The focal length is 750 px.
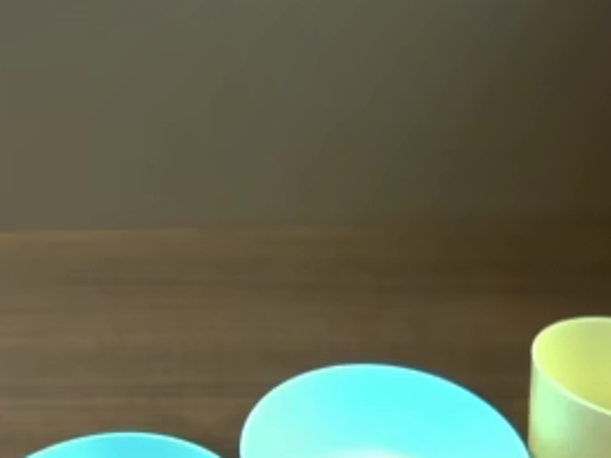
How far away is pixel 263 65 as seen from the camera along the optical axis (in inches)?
23.17

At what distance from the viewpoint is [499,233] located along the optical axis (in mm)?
644

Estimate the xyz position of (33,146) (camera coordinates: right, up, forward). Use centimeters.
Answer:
(-22.0, 6.7, 58.6)

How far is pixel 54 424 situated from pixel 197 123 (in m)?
0.287

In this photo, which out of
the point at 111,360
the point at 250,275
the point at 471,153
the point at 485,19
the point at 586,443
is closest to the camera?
the point at 586,443

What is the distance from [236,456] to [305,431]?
4.2cm

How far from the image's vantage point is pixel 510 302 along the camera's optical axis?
1.759ft

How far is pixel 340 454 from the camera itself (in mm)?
372

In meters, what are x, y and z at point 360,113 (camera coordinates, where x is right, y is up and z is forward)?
(0.043, 0.094, 0.618)

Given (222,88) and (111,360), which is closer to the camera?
(111,360)

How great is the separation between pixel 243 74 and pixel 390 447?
12.85 inches

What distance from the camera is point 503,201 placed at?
2.202 feet

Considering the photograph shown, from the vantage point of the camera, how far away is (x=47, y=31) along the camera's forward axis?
550mm

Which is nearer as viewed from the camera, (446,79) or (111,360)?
(111,360)

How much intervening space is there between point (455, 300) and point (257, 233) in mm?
177

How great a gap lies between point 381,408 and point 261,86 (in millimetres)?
308

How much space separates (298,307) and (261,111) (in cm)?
17.5

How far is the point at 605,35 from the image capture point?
62.1cm

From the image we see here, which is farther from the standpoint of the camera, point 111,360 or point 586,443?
point 111,360

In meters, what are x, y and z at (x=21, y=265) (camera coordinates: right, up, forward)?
(-0.219, -0.028, 0.558)

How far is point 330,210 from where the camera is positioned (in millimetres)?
650

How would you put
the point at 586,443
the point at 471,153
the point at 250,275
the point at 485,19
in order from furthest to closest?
the point at 471,153
the point at 485,19
the point at 250,275
the point at 586,443

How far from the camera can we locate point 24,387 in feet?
1.372
